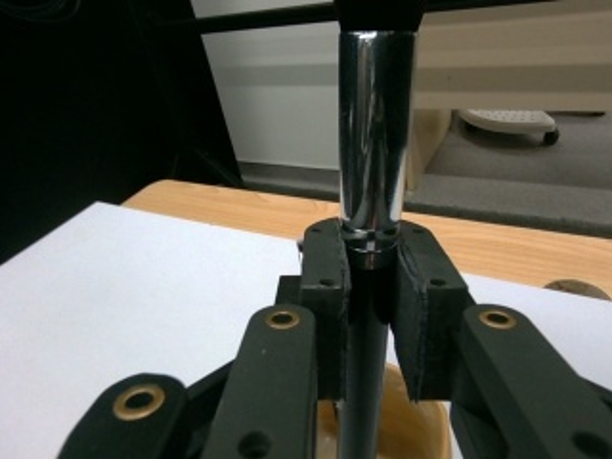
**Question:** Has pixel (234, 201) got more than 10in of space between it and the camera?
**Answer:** yes

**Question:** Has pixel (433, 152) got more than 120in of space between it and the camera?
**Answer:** no

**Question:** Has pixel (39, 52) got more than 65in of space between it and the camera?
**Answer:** no

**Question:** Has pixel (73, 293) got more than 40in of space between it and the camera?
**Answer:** no

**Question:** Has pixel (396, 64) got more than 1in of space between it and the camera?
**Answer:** yes

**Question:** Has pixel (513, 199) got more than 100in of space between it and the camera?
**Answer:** no

